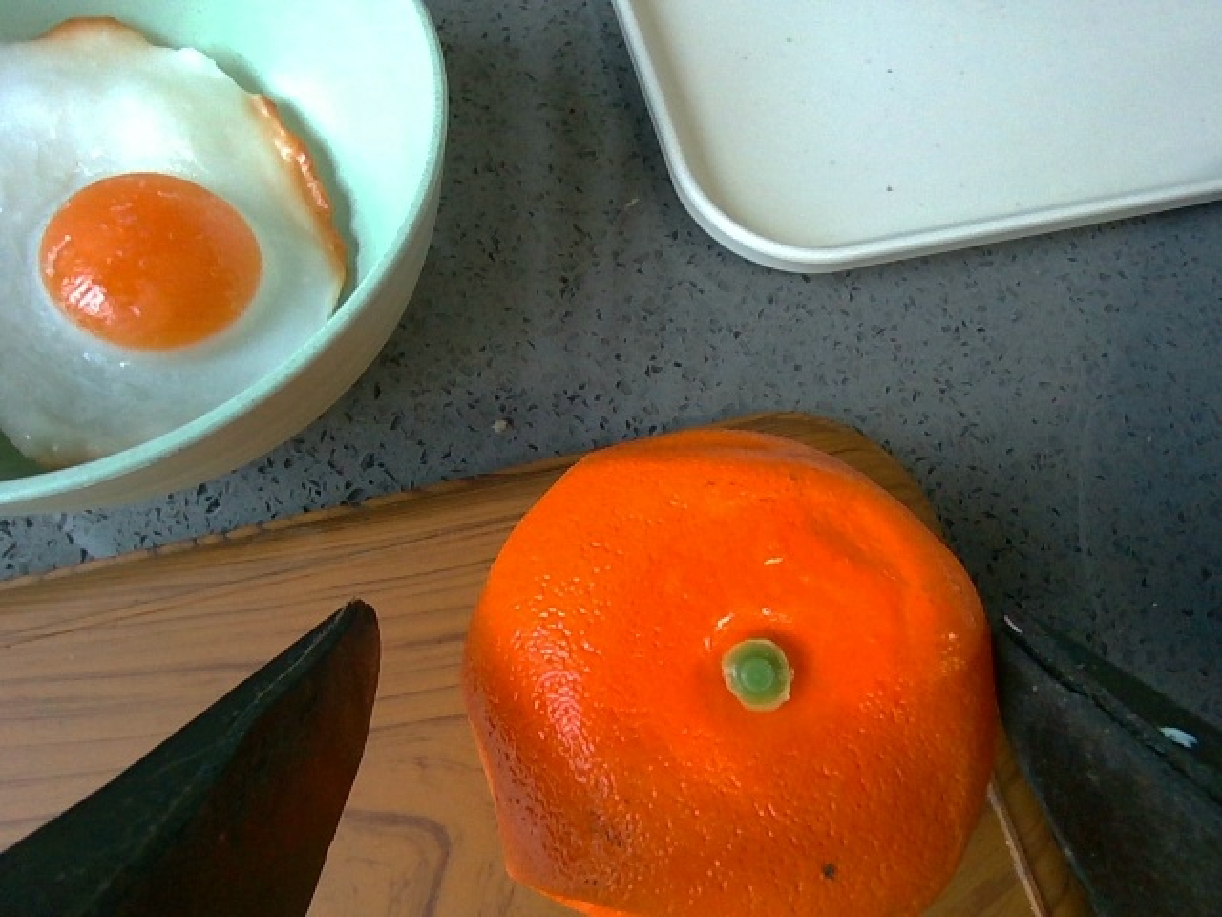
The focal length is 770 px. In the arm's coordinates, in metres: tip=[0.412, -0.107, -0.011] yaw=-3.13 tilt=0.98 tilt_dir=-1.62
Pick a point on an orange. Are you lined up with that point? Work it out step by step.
Orange: pixel (728, 667)
Spot straight below the gripper: (676, 630)
Gap right in the picture ≈ 0.003 m
Gap up in the picture ≈ -0.008 m
Picture right, in the arm's axes = (cos(yaw), sin(yaw)) = (cos(-3.13), sin(-3.13)) = (-1.000, -0.012)
Picture up, in the arm's axes = (-sin(yaw), cos(yaw)) = (0.012, -1.000)
Move = gap right × picture right + gap up × picture up = 0.003 × (-1.000, -0.012) + (-0.008) × (0.012, -1.000) = (-0.003, 0.008) m
Goal = tip + move = (0.412, -0.107) + (-0.003, 0.008) = (0.409, -0.099) m
Distance to move = √((-0.003)² + 0.008²) = 0.009 m
Lined up (within 0.02 m)? 0.009 < 0.02, so yes
